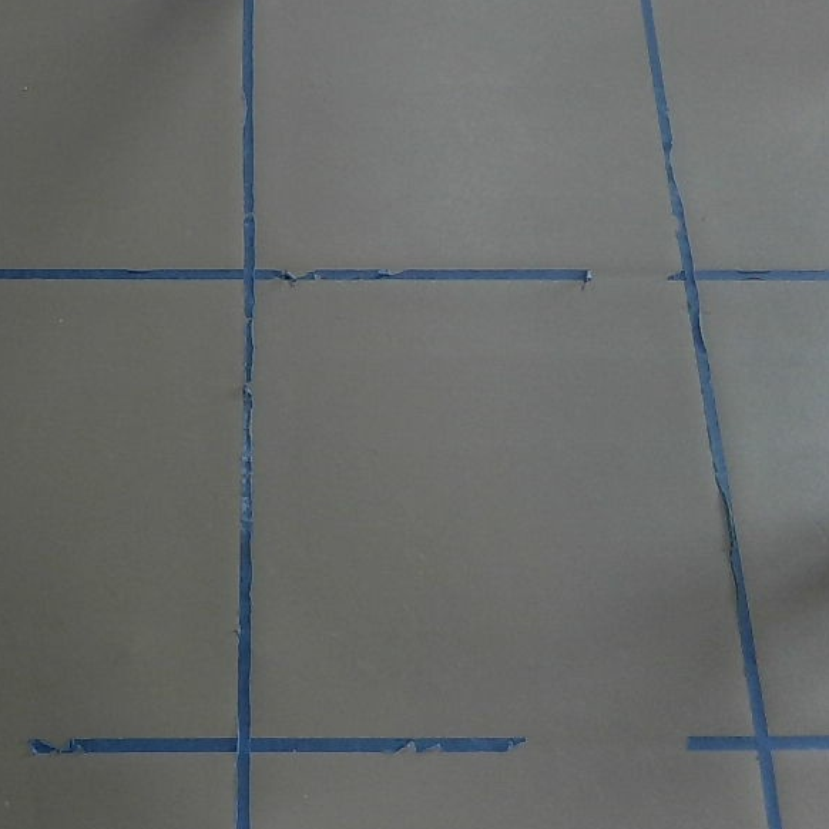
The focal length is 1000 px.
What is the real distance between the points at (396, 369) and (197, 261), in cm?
20.4
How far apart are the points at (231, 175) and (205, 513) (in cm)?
32.4
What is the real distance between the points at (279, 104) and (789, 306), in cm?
50.4
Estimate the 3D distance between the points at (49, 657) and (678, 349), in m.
0.592
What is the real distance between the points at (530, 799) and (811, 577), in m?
0.293
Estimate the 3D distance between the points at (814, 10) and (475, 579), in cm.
69.2
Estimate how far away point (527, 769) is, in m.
0.757
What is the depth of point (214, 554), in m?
0.807
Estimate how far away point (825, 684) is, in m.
0.777
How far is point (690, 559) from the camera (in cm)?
81.2
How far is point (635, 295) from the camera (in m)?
0.893
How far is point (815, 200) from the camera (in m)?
0.932
